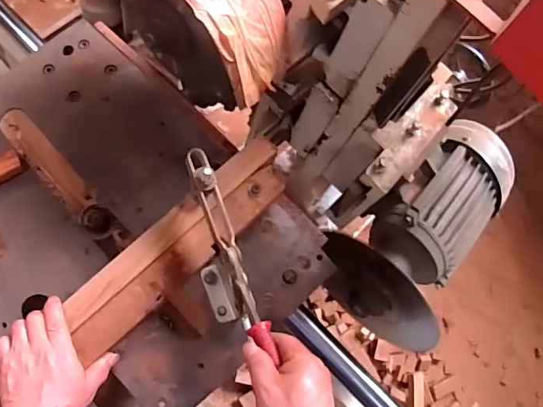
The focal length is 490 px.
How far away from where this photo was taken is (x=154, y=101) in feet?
2.044

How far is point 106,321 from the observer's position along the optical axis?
1.600 feet

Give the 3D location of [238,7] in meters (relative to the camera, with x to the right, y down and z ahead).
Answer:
(-0.027, -0.187, 0.436)

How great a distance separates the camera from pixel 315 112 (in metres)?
0.718

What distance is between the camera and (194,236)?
53.4 centimetres

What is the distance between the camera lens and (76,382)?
1.451ft

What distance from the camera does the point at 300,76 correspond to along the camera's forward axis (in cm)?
61.6

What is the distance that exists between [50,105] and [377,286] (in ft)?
1.680

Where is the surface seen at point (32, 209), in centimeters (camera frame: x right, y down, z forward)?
(-29.4, 0.7, 54.7)

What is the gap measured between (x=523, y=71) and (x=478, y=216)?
35.5 cm

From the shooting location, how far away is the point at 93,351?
473 millimetres

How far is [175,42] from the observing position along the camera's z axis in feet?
1.732

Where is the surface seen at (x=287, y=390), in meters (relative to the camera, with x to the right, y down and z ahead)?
(0.018, 0.162, 0.401)

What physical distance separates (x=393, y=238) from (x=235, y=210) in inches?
10.22

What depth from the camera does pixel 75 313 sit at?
47.5 cm
